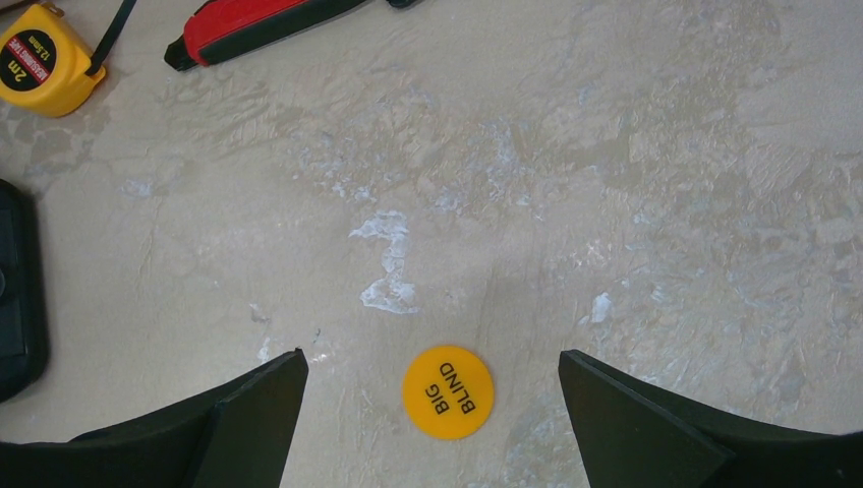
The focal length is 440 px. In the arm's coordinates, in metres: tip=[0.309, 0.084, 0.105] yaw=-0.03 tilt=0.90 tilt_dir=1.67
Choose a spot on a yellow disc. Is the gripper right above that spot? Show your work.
Yellow disc: pixel (448, 388)
Going straight down, the gripper lands at: (460, 343)
Gap right in the picture ≈ -0.007 m
Gap up in the picture ≈ -0.023 m
Picture right, in the arm's axes = (cos(yaw), sin(yaw)) = (cos(-0.03), sin(-0.03)) = (1.000, -0.030)
Picture up, in the arm's axes = (-sin(yaw), cos(yaw)) = (0.030, 1.000)
Move = gap right × picture right + gap up × picture up = -0.007 × (1.000, -0.030) + (-0.023) × (0.030, 1.000) = (-0.008, -0.023) m
Goal = tip + move = (0.309, 0.084) + (-0.008, -0.023) = (0.301, 0.061) m
Distance to move = √((-0.008)² + (-0.023)²) = 0.024 m
Lined up (within 0.02 m)? 0.024 ≥ 0.02, so no
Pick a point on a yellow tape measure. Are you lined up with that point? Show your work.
Yellow tape measure: pixel (52, 70)
Going straight down, the gripper lands at: (460, 343)
Gap right in the picture ≈ -0.242 m
Gap up in the picture ≈ 0.162 m
Picture right, in the arm's axes = (cos(yaw), sin(yaw)) = (cos(-0.03), sin(-0.03)) = (1.000, -0.030)
Picture up, in the arm's axes = (-sin(yaw), cos(yaw)) = (0.030, 1.000)
Move = gap right × picture right + gap up × picture up = -0.242 × (1.000, -0.030) + 0.162 × (0.030, 1.000) = (-0.237, 0.169) m
Goal = tip + move = (0.309, 0.084) + (-0.237, 0.169) = (0.072, 0.253) m
Distance to move = √((-0.237)² + 0.169²) = 0.291 m
Lined up (within 0.02 m)? 0.291 ≥ 0.02, so no
